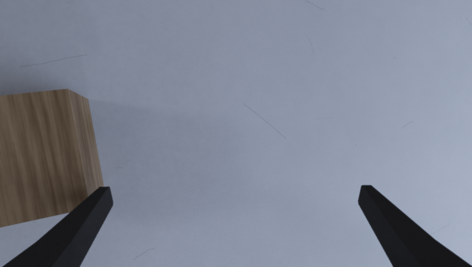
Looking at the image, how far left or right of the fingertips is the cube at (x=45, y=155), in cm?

Left 7.9 cm

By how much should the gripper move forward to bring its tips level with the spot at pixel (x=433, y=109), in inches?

5.3 in

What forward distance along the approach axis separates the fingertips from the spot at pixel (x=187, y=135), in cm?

6.9 cm

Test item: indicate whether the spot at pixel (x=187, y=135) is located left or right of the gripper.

Left

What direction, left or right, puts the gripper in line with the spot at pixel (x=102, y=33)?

Left

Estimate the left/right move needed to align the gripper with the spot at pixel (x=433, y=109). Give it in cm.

Right 17.1 cm

